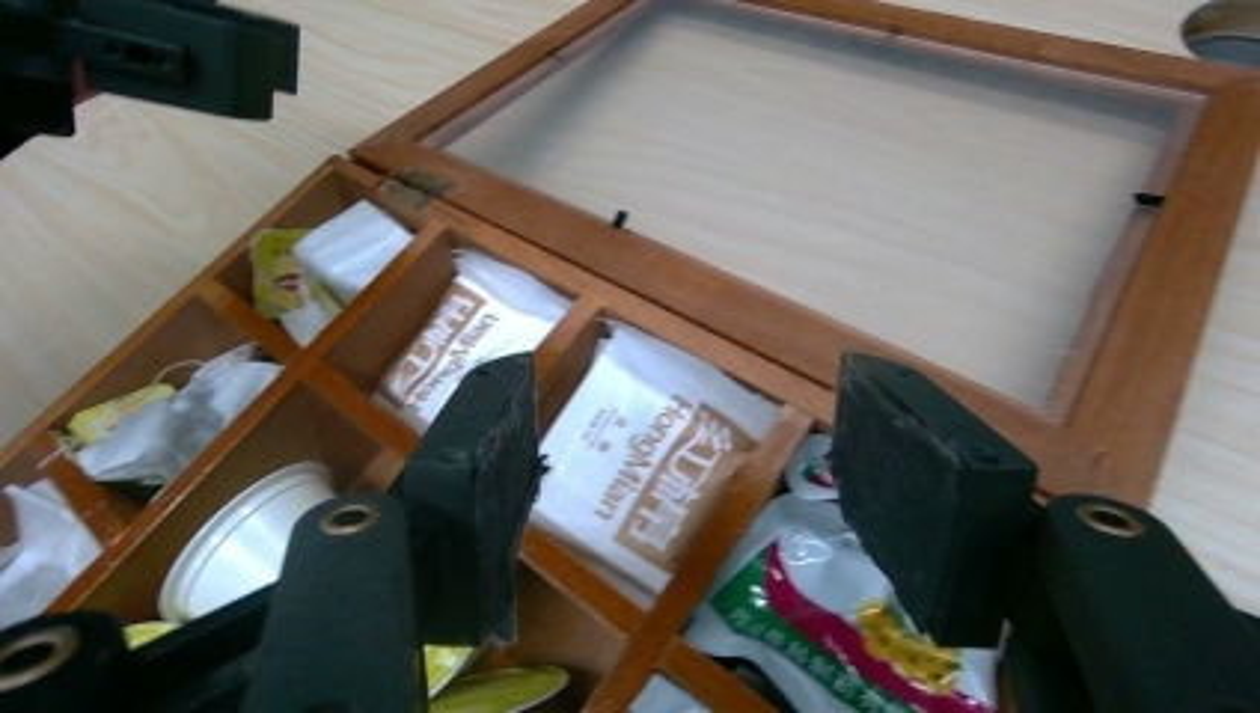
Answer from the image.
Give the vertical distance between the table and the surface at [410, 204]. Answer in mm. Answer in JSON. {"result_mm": 51}
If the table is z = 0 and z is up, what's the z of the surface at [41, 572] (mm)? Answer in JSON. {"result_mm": 34}
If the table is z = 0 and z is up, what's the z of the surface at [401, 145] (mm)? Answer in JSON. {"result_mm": 46}
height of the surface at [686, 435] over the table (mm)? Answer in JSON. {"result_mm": 39}
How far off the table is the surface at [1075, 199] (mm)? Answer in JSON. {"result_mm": 0}
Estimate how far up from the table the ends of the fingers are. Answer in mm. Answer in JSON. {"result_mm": 90}
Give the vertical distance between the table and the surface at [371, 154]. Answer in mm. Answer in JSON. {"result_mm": 48}
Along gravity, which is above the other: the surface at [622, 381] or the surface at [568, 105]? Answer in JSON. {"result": "surface at [622, 381]"}
